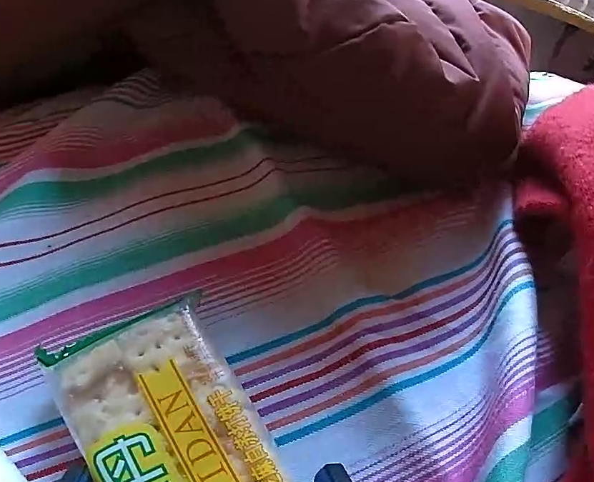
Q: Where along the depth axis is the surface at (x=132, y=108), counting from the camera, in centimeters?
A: 20.5 cm
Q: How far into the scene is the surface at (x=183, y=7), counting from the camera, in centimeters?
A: 17.2 cm
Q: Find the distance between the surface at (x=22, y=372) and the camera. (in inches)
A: 4.7 in
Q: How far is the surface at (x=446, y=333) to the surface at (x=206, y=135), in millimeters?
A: 133 mm
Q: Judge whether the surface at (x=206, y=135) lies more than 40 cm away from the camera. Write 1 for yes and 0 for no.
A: 0
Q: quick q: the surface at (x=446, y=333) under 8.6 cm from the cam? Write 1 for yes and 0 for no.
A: 0
